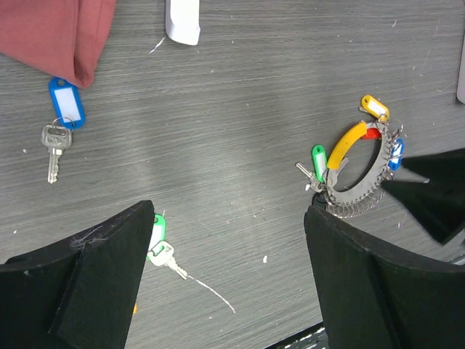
**A lid slides in horizontally and hides the blue-tagged key at <63, 92> only after hiding the yellow-tagged key at <370, 103>. From which side of the image does it enter: left or right?**
Right.

**If you faced the camera, which of your ears, right or left, would be nearer to the blue-tagged key at <63, 92>?**
Right.

**Is the gripper's left side, from the camera's view, the side facing the green tag at <318, 154>?**
No.

**Would it be correct to say the yellow-tagged key at <370, 103> sits farther from the lens than the blue-tagged key at <63, 92>?**
Yes.

